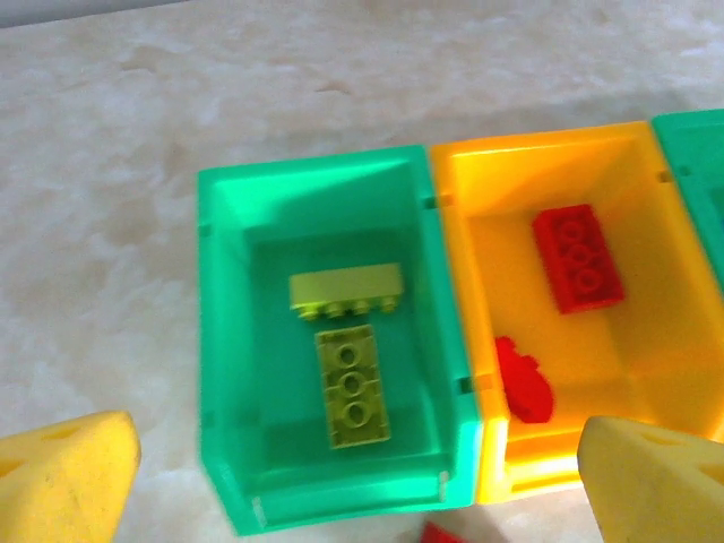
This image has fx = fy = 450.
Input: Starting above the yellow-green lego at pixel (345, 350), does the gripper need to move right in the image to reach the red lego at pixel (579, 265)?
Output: yes
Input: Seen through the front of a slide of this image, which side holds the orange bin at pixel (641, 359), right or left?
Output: right
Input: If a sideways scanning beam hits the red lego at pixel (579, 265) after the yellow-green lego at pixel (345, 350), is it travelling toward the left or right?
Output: right
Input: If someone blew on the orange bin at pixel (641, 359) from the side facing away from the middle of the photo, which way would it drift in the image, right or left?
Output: left
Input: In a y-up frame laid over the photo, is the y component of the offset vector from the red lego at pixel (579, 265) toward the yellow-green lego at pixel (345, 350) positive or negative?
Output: negative
